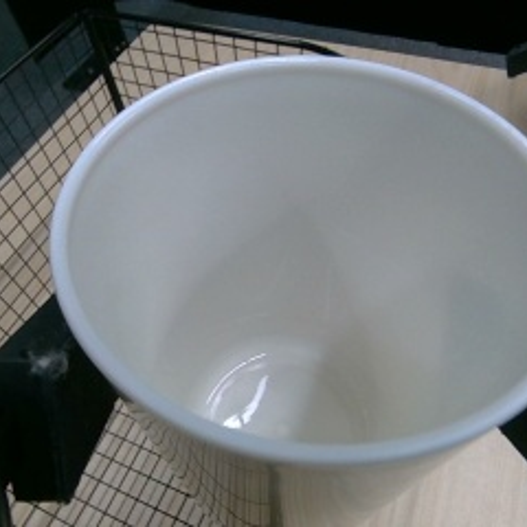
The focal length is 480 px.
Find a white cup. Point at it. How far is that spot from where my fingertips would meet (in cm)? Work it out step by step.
Where the fingertips would meet: at (291, 295), depth ≈ 11.4 cm
White cup: at (321, 273), depth ≈ 11.2 cm
Ahead = object depth − fingertip depth = 11.2 − 11.4 = -0.2 cm
Right of the fingertips ≈ 0.7 cm
Down from the fingertips ≈ -0.5 cm
Total distance = √(ahead² + right² + down²) = √((-0.2)² + 0.7² + (-0.5)²) = 0.9 cm
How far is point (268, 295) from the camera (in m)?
0.124
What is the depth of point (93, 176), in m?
0.064
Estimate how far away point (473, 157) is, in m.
0.070
